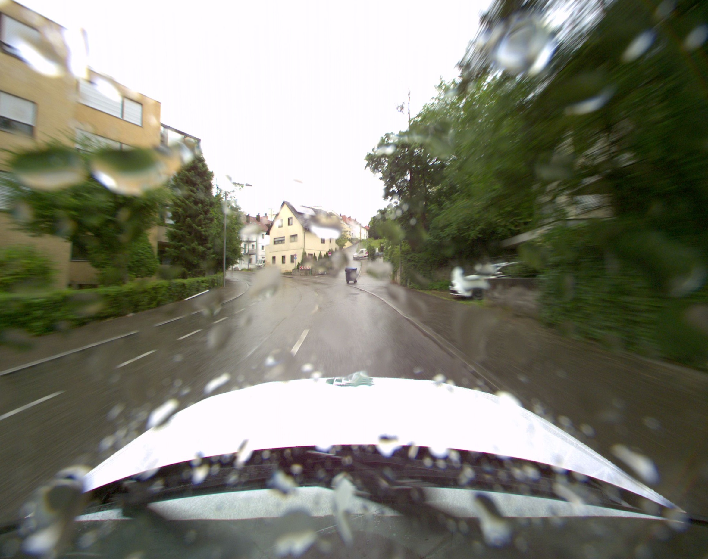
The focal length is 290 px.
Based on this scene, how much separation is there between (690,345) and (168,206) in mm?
14087

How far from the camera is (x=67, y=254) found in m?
11.1

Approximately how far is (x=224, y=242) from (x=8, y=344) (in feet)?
66.2

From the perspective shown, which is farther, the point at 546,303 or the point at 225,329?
the point at 225,329

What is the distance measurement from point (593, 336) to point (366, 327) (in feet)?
14.8

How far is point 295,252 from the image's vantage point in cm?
4537

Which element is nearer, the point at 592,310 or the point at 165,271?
the point at 592,310

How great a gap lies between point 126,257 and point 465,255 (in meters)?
16.8

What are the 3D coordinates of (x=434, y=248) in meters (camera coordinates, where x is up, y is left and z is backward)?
(2.04, -5.24, -19.36)

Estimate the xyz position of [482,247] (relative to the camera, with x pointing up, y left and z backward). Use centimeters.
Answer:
(195, -782, -1805)

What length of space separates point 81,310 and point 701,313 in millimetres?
12412

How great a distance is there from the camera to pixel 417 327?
7532 millimetres

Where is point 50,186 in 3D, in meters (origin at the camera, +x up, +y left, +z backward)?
(2.63, 8.70, -7.98)

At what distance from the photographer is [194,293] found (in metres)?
15.1

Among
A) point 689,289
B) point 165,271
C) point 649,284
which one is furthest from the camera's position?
point 165,271

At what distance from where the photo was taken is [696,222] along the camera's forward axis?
4.29 metres

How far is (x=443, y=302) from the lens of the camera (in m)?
11.9

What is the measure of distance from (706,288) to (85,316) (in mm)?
12452

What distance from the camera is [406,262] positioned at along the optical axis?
19.3 m

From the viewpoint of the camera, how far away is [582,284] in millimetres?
5578

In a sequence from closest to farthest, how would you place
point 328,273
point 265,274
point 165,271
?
point 165,271, point 328,273, point 265,274

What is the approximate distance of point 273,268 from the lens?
49010 millimetres

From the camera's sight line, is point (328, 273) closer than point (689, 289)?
No
